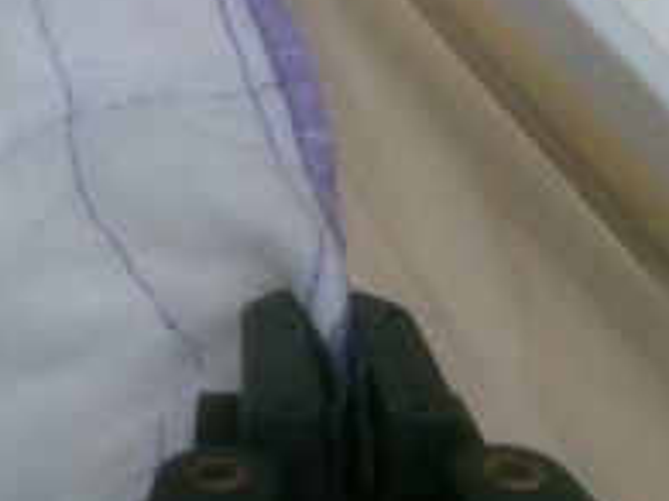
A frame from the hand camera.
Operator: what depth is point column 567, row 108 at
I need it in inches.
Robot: 6.1 inches.
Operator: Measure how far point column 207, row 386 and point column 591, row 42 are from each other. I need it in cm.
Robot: 9.4 centimetres.
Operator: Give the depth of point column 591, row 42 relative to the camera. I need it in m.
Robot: 0.144 metres.
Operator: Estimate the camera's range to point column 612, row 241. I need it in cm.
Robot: 15.5 centimetres.
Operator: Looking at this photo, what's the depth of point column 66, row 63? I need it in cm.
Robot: 13.3 centimetres.
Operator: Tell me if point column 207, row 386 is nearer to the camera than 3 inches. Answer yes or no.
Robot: No.
